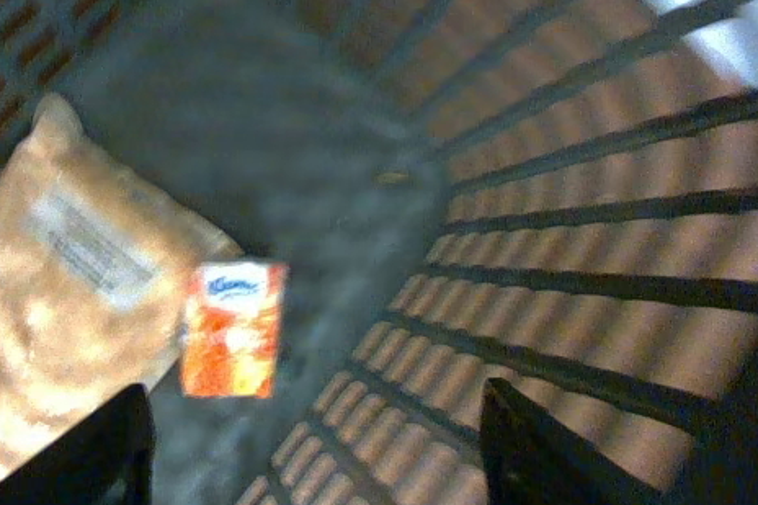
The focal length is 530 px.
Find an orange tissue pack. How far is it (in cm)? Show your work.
Location: (232, 309)
Opposite edges: (223, 397), (239, 260)
Span in pixels = sqrt((239 - 223)^2 + (397 - 260)^2) = 138 px
Real span ≈ 7.6 cm
Depth = focal length * real span / span in pixels = 530 * 7.6 / 138 = 29.2 cm
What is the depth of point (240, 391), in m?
0.29
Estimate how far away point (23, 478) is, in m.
0.06
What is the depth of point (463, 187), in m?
0.33
